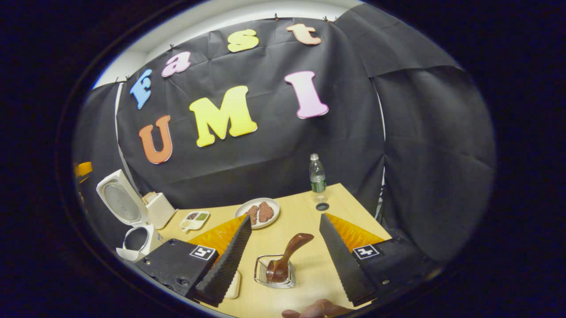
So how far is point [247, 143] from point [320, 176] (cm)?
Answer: 41.2 cm.
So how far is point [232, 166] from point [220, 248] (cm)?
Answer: 68.7 cm.
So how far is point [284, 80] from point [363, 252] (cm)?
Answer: 81.5 cm.
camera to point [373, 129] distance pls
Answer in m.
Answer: 0.712 m.
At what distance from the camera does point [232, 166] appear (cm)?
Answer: 72.1 cm.
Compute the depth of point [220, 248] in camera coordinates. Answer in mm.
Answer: 75 mm.
